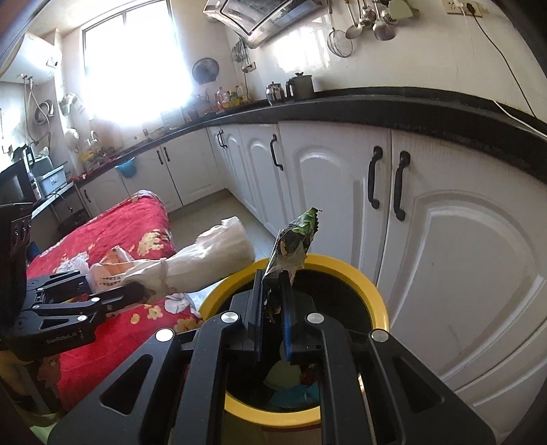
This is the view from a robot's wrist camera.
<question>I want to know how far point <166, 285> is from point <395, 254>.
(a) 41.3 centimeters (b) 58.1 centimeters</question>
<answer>(a) 41.3 centimeters</answer>
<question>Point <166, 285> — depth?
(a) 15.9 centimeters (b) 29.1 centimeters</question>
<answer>(a) 15.9 centimeters</answer>
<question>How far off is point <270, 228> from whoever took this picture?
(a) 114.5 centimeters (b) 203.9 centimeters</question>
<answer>(a) 114.5 centimeters</answer>
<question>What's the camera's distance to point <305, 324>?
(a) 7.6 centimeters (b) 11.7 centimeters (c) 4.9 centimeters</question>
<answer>(a) 7.6 centimeters</answer>
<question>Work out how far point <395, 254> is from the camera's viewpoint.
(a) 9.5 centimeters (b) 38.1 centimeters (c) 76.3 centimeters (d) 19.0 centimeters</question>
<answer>(b) 38.1 centimeters</answer>
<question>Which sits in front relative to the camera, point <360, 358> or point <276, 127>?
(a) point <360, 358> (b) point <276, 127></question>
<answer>(a) point <360, 358></answer>
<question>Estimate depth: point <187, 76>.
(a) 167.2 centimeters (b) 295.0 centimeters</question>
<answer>(a) 167.2 centimeters</answer>
